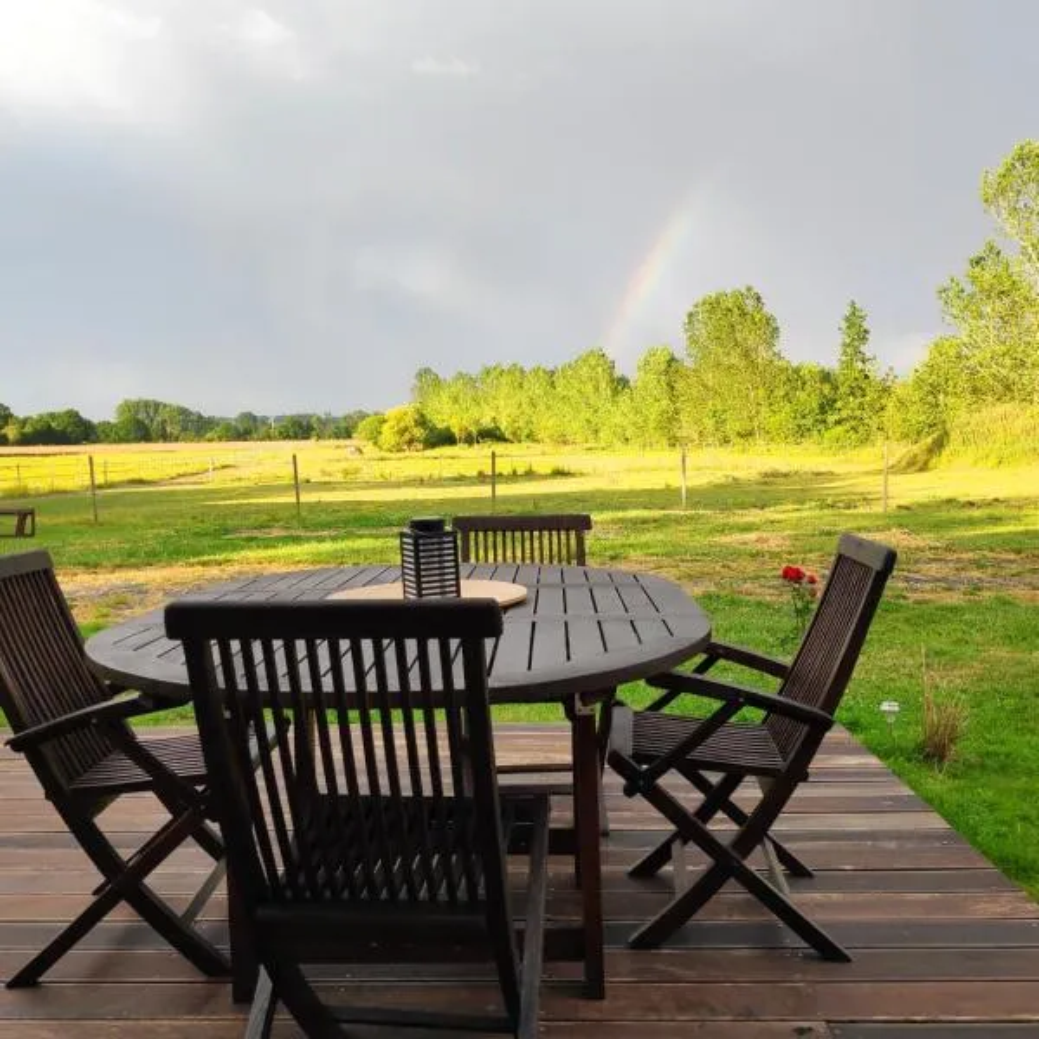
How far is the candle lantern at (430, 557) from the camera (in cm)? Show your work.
Opposite edges: (430, 516), (429, 597)
Real size ≈ 19.7 cm
Apparent size = √((430 − 429)² + (597 − 516)²) = 81 px
Focal length ≈ 890 px
Depth = focal length × real size / apparent size = 890 × 19.7 / 81 = 216.5 cm
